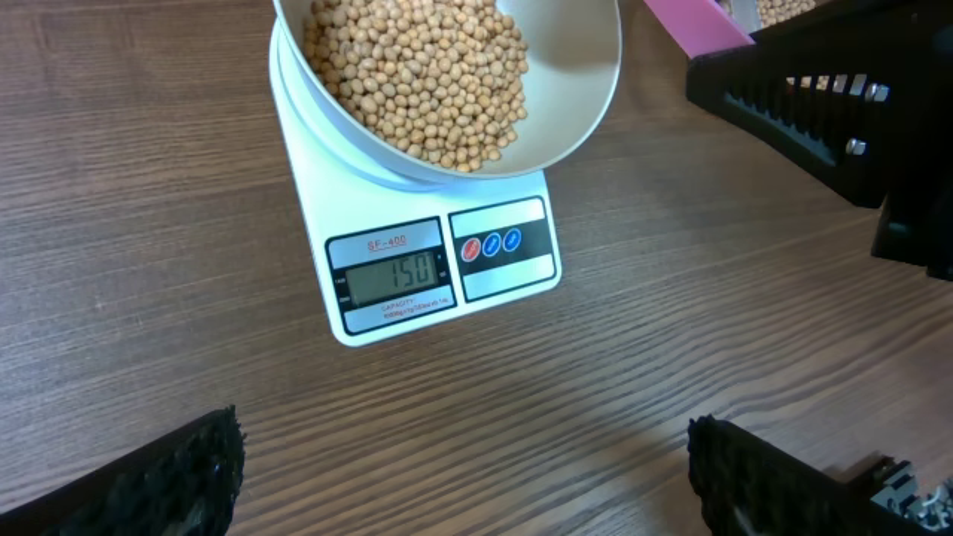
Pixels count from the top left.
Gripper vs the bowl at (571, 29) in the camera picture: move up or move down to point straight at it?

up

Does reaching the scale at (432, 252) mean moving the hand left or right?

left

How much does the wrist need to advance for the fingertips to be even with the bowl at (571, 29)?

23.1cm

Tell me how much farther the gripper must advance to line up with the scale at (432, 252).

19.0cm

